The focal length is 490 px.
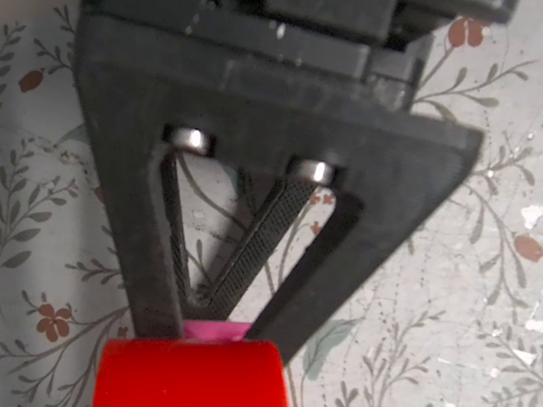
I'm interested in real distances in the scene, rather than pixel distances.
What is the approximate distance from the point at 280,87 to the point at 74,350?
12.2 centimetres

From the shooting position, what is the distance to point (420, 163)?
100mm

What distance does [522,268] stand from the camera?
0.19 metres

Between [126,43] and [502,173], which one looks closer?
[126,43]

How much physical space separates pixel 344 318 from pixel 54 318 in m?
0.10

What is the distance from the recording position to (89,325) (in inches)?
6.57

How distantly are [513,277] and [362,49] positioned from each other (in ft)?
0.42

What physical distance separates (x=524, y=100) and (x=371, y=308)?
3.52 inches

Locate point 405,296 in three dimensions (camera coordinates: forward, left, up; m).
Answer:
(0.186, -0.046, -0.033)

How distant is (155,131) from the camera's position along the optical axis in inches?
3.82

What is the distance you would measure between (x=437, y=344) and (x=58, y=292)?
0.14 m

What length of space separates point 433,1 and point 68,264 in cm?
13.5

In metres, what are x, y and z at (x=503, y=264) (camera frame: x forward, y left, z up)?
(0.192, -0.079, -0.022)

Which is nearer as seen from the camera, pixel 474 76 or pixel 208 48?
pixel 208 48

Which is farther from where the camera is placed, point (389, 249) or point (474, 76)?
point (474, 76)

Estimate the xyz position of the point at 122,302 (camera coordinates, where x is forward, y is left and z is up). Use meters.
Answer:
(0.170, 0.055, -0.034)

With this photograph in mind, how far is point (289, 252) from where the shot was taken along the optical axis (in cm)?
18.3

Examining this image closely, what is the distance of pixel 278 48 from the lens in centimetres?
9.2

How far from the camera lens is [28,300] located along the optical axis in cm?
16.6

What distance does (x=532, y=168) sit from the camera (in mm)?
201

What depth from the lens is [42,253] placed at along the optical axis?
0.17m
